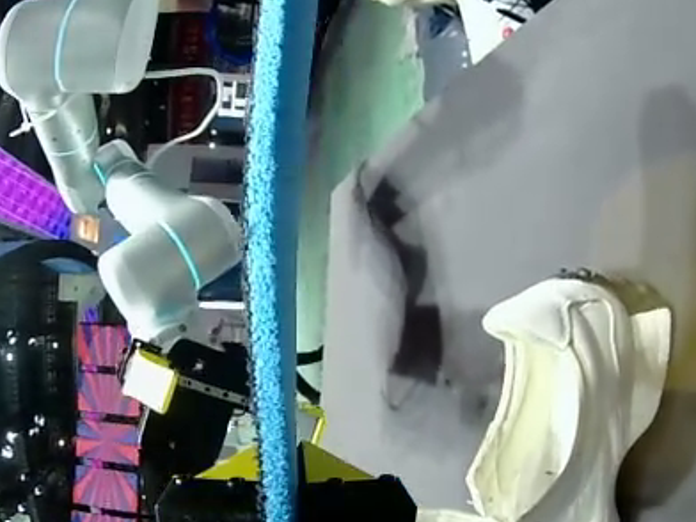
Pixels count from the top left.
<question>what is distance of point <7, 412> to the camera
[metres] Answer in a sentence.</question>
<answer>It's roughly 3.6 meters from the lens.</answer>
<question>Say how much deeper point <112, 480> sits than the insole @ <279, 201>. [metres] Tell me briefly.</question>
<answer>4.6 meters more distance.</answer>
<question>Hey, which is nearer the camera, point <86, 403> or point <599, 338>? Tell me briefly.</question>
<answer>Closer: point <599, 338></answer>
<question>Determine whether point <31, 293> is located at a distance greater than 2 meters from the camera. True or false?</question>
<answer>True.</answer>
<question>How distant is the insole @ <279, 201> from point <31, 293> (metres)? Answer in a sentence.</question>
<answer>It's about 6.7 meters.</answer>
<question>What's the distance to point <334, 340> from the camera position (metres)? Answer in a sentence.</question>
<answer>The camera is 0.9 meters from point <334, 340>.</answer>
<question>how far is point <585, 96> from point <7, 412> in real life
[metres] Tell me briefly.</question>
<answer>Best guess: 6.7 meters.</answer>
